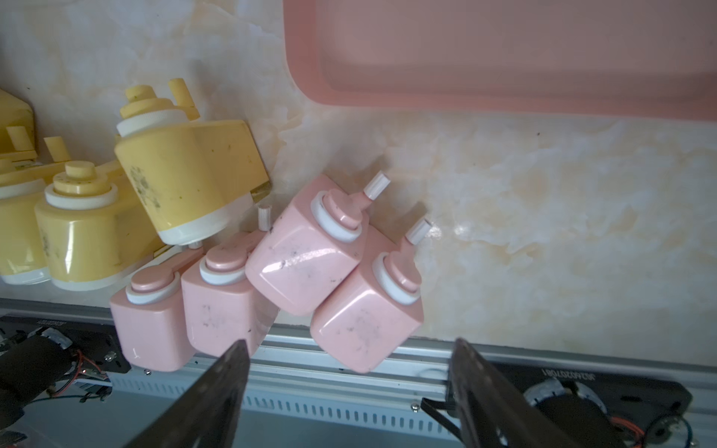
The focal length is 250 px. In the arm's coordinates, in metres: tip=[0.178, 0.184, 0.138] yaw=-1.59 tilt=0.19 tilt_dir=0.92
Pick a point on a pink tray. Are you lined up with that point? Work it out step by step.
Pink tray: at (561, 56)
Where the gripper would land: (368, 267)
Error right in the picture ≈ 0.114 m
Error up in the picture ≈ 0.114 m
Picture right, in the arm's axes = (cos(yaw), sin(yaw)) = (cos(-1.59), sin(-1.59)) = (-0.019, -1.000)
Picture up, in the arm's axes = (-sin(yaw), cos(yaw)) = (1.000, -0.019)
Move = error right × picture right + error up × picture up = 0.114 × (-0.019, -1.000) + 0.114 × (1.000, -0.019) = (0.112, -0.116) m
Goal = tip + move = (0.178, 0.184) + (0.112, -0.116) = (0.290, 0.068) m
Length of the move = √(0.112² + (-0.116)²) = 0.161 m
Lined up (within 0.02 m)? 0.161 ≥ 0.02, so no
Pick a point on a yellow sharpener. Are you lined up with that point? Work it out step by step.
Yellow sharpener: at (192, 165)
Where the gripper would land: (368, 267)
Error right in the picture ≈ -0.103 m
Error up in the picture ≈ 0.055 m
Picture right, in the arm's axes = (cos(yaw), sin(yaw)) = (cos(-1.59), sin(-1.59)) = (-0.019, -1.000)
Picture up, in the arm's axes = (-sin(yaw), cos(yaw)) = (1.000, -0.019)
Move = error right × picture right + error up × picture up = -0.103 × (-0.019, -1.000) + 0.055 × (1.000, -0.019) = (0.057, 0.102) m
Goal = tip + move = (0.178, 0.184) + (0.057, 0.102) = (0.235, 0.286) m
Length of the move = √(0.057² + 0.102²) = 0.117 m
Lined up (within 0.02 m)? 0.117 ≥ 0.02, so no
